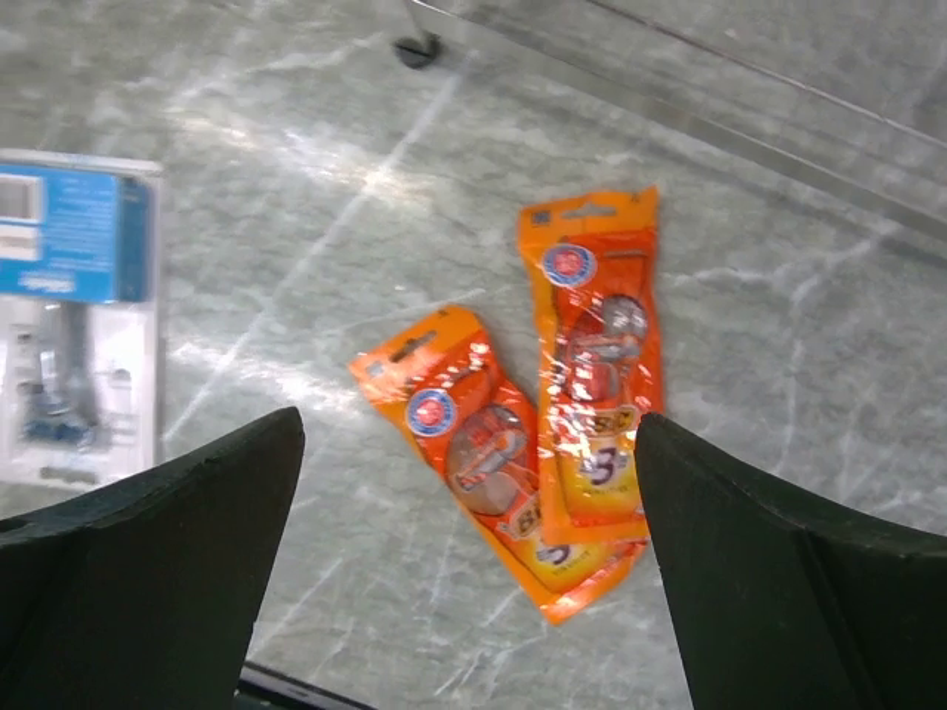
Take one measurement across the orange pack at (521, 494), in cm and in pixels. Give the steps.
True span ≈ 18.1 cm
Edge pixels: (404, 333), (597, 597)
Span in the image = √((597 - 404)² + (597 - 333)²) = 327 px
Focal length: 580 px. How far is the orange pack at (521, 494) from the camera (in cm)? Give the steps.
Depth = focal length × true span / span in the image = 580 × 18.1 / 327 = 32.1 cm
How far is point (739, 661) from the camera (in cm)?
8.7
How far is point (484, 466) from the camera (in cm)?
30.9
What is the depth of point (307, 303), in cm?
32.9
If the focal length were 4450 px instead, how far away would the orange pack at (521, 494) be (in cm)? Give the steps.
Depth = focal length × true span / span in the image = 4450 × 18.1 / 327 = 246.3 cm
